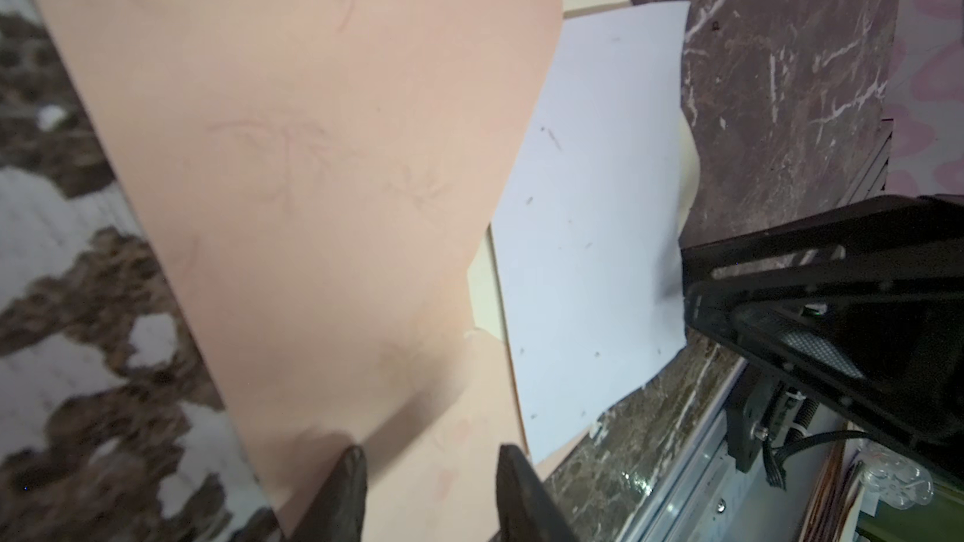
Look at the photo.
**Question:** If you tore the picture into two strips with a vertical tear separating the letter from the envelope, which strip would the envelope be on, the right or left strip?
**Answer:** Left

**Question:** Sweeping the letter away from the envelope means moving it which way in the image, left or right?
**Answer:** Right

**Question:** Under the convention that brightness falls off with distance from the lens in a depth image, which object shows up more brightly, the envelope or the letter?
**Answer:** The envelope

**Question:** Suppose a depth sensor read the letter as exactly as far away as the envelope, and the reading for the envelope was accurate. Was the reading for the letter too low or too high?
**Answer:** Too low

